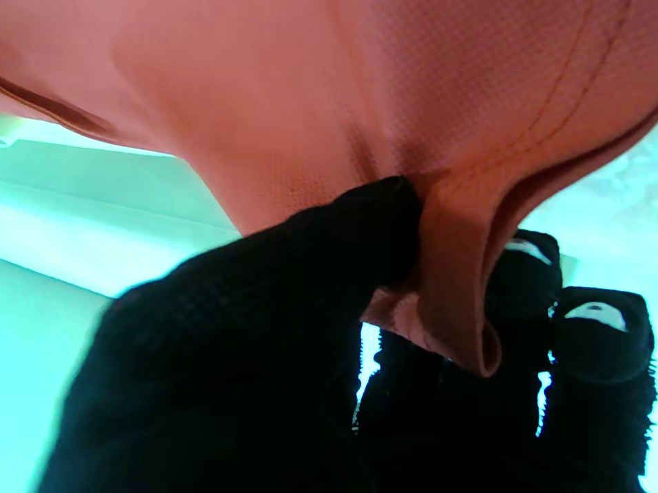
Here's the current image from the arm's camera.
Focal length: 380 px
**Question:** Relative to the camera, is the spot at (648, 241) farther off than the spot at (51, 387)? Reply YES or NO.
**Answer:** NO

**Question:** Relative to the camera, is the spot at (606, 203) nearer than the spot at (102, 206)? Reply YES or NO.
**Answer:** YES

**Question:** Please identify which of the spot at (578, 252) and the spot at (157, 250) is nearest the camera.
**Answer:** spot at (578, 252)

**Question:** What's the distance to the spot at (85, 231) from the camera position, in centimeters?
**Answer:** 37.0

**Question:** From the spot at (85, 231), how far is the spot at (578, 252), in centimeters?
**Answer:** 40.5

